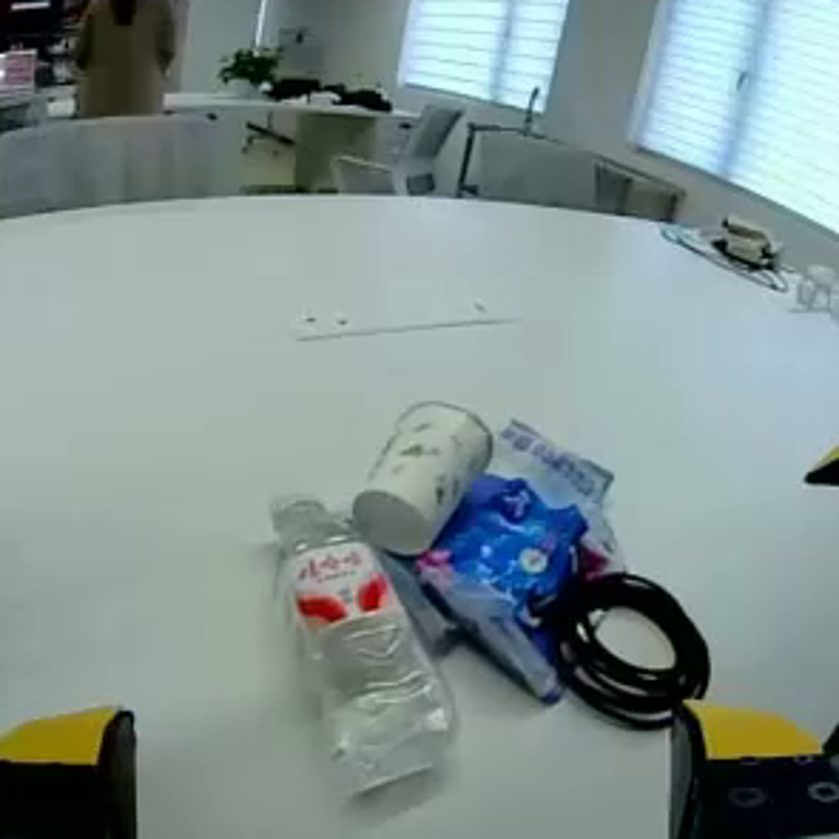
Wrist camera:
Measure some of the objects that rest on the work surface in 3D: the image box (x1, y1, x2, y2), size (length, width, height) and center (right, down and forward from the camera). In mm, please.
1. clear plastic bottle: [273, 498, 455, 793], [151, 53, 55], [-40, 104, 283] mm

